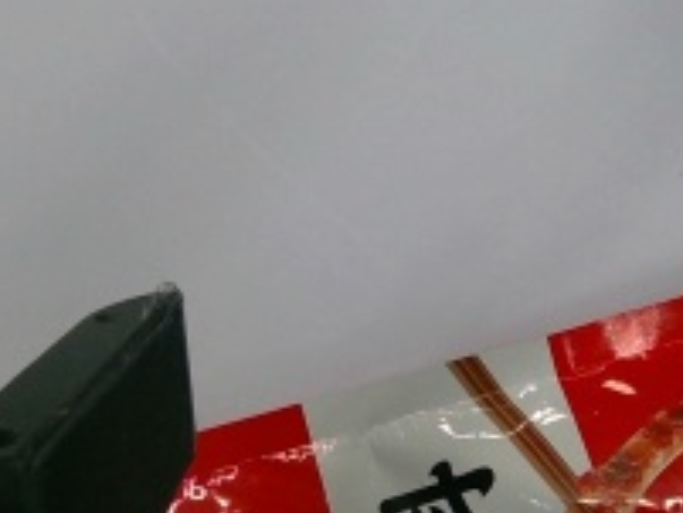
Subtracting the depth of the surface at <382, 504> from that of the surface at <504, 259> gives 2.8 centimeters.
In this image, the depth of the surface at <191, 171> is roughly 21.0 centimeters.
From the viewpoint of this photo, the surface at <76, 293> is 19.9 centimeters away.
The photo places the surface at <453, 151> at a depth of 20.3 centimeters.
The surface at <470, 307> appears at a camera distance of 18.4 centimeters.
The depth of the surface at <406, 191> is 19.9 centimeters.
